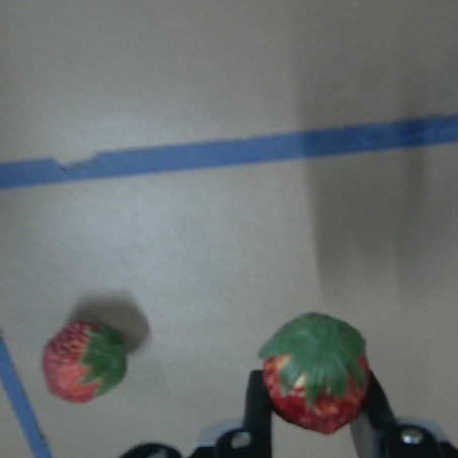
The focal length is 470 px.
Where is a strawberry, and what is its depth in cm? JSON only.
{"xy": [316, 365], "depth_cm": 12.1}
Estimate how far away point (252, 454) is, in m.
0.108
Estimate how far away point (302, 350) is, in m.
0.123
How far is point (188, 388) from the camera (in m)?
0.216
